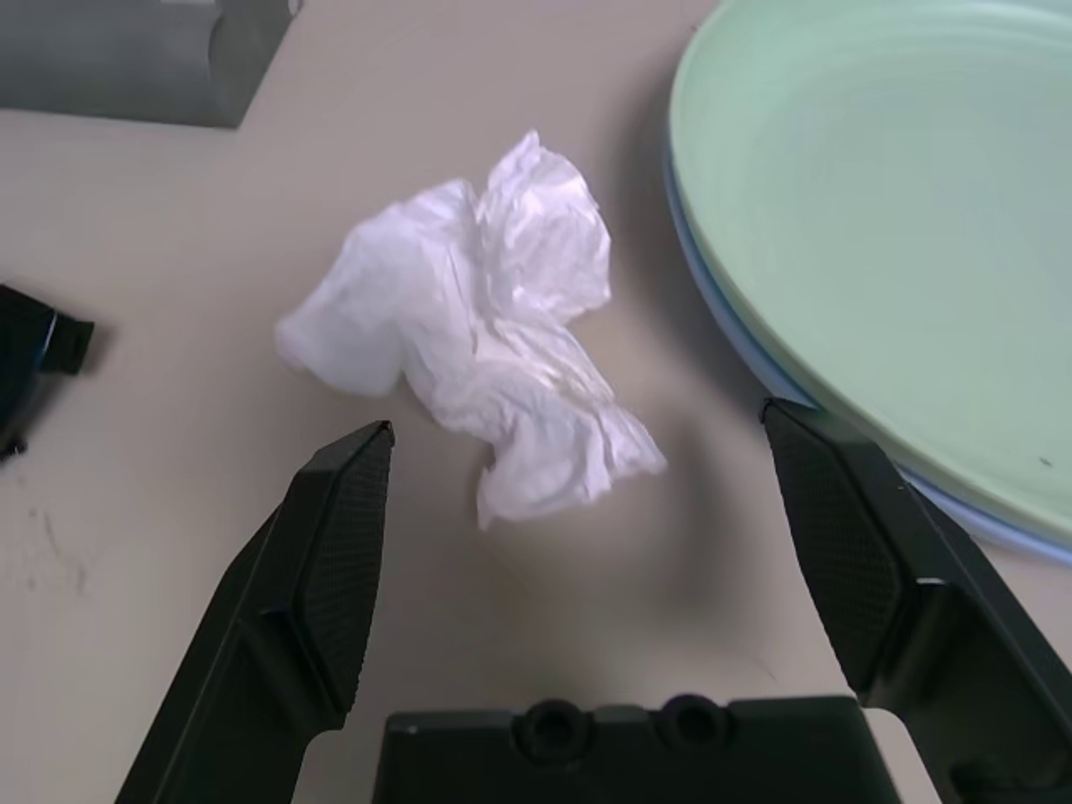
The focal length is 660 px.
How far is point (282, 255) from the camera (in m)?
0.177
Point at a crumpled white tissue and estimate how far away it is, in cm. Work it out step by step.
Pixel: (478, 329)
Edge pixels: (398, 203), (561, 510)
Size in the image = √((561 - 398)² + (510 - 203)²) = 348 px
Actual size ≈ 7.7 cm
Distance from the camera = focal length × actual size / size in the image = 660 × 7.7 / 348 = 14.6 cm
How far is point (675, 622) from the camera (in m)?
0.132
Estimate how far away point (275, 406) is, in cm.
15.6
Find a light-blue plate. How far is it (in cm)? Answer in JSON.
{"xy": [987, 521], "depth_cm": 12.8}
